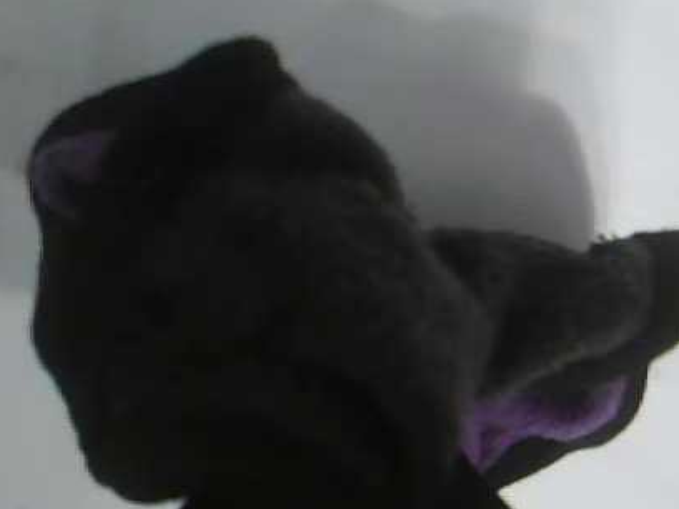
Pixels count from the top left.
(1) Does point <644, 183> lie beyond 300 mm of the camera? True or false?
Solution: false
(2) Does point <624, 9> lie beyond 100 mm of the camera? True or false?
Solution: true
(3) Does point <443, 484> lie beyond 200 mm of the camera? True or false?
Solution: false
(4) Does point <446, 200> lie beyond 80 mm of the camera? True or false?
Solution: true
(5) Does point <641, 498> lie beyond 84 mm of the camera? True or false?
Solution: true
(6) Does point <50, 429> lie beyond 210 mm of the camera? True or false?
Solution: false
